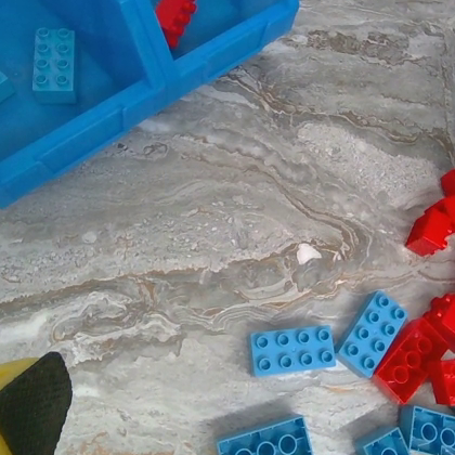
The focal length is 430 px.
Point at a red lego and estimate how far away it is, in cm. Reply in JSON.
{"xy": [176, 8], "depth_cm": 38.6}
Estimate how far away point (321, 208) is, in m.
0.39
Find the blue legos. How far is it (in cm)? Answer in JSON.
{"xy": [293, 350], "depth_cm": 32.1}
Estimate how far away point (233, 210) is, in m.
0.37
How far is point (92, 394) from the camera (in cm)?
30.2
